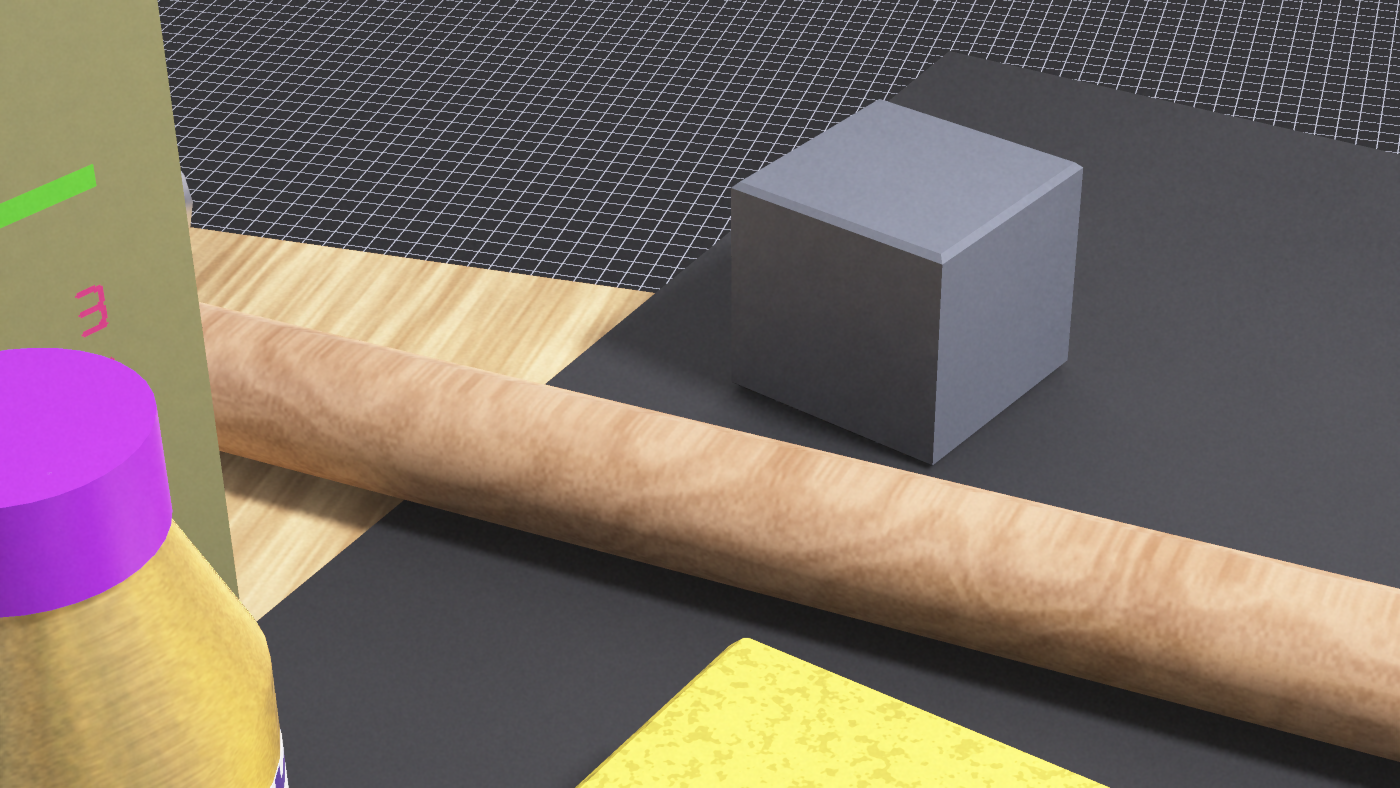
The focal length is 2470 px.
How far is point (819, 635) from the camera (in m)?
0.399
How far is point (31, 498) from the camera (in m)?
0.239
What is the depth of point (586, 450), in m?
0.404
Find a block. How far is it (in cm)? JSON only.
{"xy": [903, 277], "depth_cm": 42.3}
